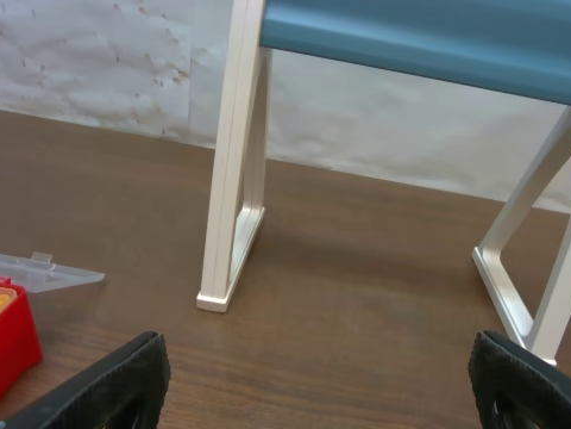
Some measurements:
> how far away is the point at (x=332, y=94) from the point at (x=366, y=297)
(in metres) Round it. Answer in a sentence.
I'd say 0.33 meters.
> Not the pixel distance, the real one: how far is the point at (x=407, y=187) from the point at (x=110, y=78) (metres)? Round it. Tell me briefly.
Straight line: 0.48 meters.
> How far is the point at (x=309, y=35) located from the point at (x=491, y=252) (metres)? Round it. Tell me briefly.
Around 0.31 meters, point to point.
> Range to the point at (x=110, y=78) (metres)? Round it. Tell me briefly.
0.61 meters from the camera.
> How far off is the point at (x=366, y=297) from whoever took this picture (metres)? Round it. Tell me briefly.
0.37 meters or so.
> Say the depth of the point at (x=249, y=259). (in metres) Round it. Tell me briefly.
Maybe 0.40 meters.
